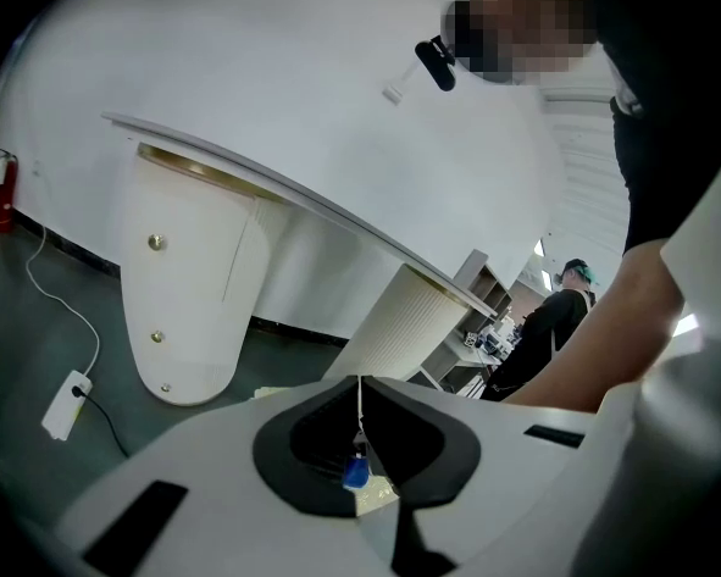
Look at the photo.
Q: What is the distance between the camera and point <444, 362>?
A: Around 1096 millimeters.
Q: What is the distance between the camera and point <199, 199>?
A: Around 204 millimeters.
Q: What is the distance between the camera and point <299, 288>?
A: Around 881 millimeters.
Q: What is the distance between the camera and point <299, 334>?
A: Around 1019 millimeters.
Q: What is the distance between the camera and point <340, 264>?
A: Around 892 millimeters.
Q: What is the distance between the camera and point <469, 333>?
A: Around 1292 millimeters.
